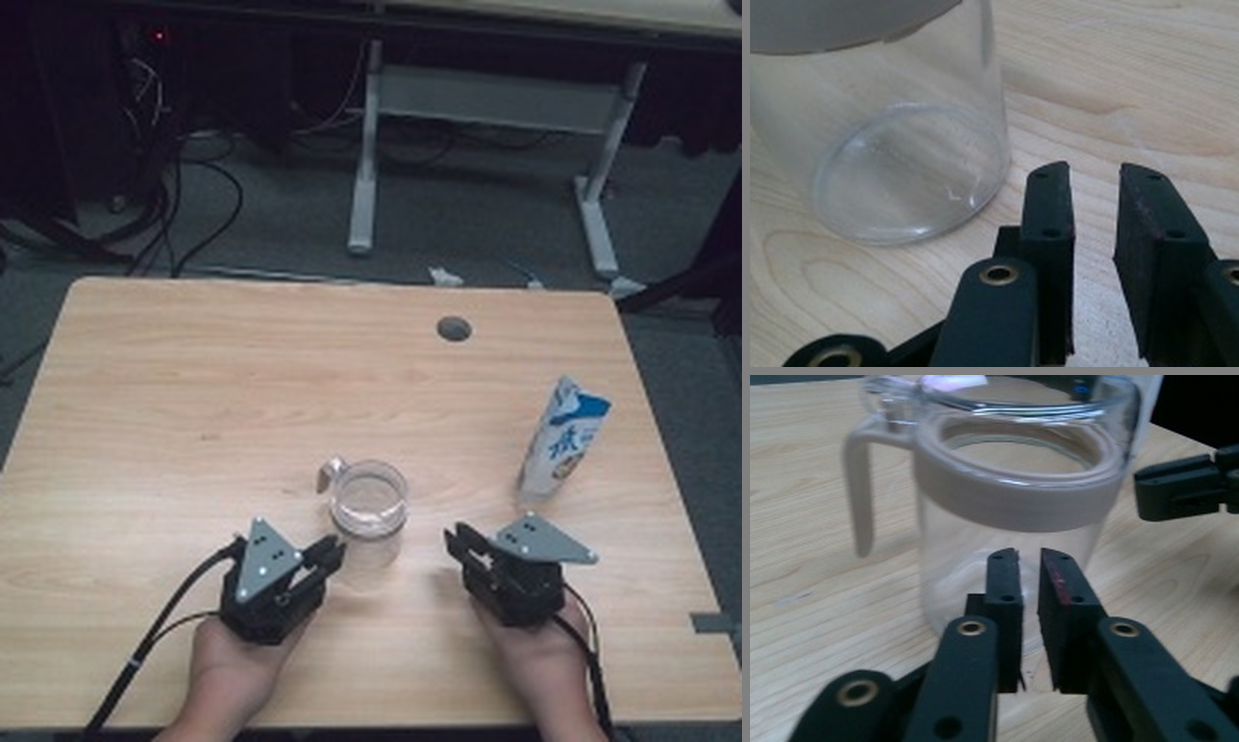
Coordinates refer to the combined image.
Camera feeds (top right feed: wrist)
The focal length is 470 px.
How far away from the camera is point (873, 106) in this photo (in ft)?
0.399

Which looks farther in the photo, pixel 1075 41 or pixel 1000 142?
pixel 1075 41

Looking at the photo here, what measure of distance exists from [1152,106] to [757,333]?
6.57 inches

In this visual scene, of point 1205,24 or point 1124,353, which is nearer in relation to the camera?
point 1124,353

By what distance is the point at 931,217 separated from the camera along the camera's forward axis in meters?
0.156

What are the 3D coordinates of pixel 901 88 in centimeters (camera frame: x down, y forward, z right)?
(-2.4, 12.1, -2.3)

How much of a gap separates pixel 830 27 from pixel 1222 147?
0.476 ft

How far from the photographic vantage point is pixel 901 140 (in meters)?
0.132

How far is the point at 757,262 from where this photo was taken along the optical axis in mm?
167

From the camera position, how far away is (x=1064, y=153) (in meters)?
0.184

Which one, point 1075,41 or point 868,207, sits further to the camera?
point 1075,41

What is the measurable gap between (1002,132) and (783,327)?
0.092 metres

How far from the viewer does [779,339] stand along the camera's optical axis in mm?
146

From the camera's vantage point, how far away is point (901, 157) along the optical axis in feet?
0.446

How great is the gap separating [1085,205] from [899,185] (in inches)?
2.55

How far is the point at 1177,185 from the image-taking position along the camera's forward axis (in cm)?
16.5

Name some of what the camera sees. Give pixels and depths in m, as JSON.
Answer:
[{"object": "mug", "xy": [860, 91], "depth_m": 0.118}]

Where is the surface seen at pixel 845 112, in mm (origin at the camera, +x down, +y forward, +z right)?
(-18, 122, -36)
